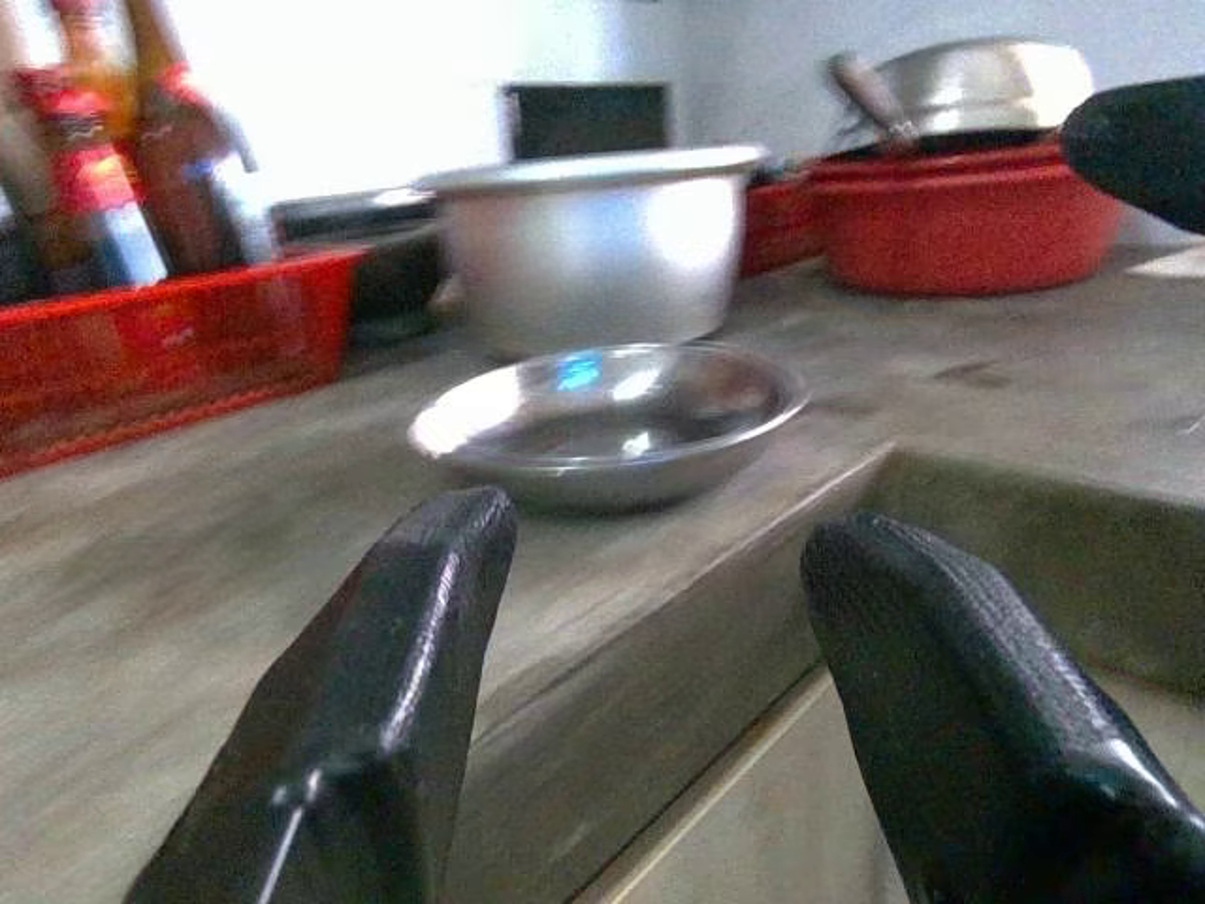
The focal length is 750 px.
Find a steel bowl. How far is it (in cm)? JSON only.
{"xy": [612, 428], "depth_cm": 36.5}
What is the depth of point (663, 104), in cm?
97.6
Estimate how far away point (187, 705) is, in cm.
20.3
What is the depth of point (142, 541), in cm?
30.6
